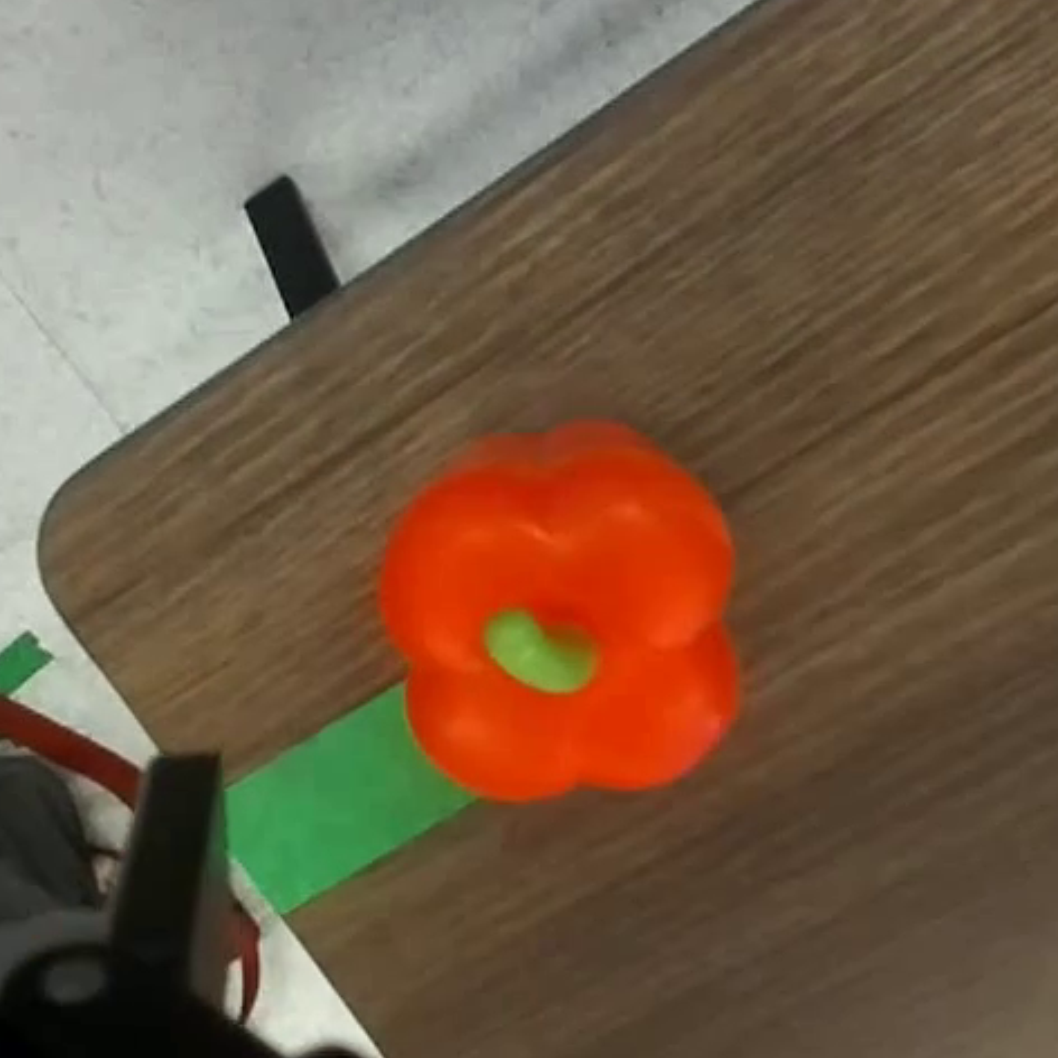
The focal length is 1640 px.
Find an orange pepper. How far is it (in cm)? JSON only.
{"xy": [557, 613], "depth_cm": 20.3}
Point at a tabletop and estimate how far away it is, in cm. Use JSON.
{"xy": [969, 409], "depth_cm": 25.2}
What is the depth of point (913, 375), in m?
0.25
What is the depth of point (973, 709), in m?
0.27
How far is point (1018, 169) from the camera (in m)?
0.24
